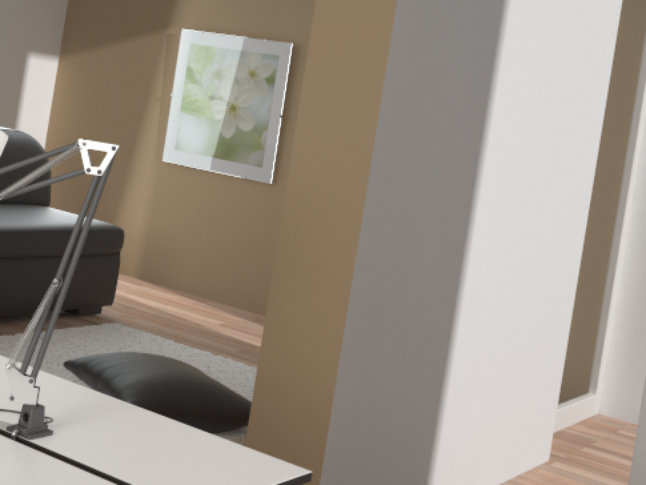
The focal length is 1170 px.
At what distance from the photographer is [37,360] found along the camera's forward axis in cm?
180

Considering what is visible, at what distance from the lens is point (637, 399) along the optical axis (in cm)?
572

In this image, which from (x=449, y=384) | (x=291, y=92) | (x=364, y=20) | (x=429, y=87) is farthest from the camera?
(x=291, y=92)

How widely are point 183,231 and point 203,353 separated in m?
1.75

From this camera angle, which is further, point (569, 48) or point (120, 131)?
point (120, 131)

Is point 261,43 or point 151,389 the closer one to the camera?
point 151,389

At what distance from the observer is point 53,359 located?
4.91 metres

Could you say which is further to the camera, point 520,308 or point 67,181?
point 67,181

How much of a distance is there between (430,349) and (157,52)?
4020 mm

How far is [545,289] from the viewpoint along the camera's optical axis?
4.46m

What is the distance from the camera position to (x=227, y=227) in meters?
6.91

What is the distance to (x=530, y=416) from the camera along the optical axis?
4.57 m

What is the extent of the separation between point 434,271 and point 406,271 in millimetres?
189

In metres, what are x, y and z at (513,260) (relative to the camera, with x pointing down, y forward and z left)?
(0.06, 4.13, -0.66)

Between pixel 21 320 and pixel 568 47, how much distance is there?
2927mm

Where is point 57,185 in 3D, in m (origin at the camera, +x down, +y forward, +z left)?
(-0.37, 7.60, 1.73)

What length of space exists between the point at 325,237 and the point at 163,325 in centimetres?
301

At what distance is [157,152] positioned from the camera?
282 inches

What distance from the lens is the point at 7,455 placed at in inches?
67.3

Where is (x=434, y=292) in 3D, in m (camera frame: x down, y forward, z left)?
(0.15, 3.63, -0.34)

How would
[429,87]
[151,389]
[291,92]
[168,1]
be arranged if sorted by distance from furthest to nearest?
[168,1] → [291,92] → [151,389] → [429,87]

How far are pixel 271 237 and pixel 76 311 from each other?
1.32 m

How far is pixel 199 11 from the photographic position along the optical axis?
22.9 feet
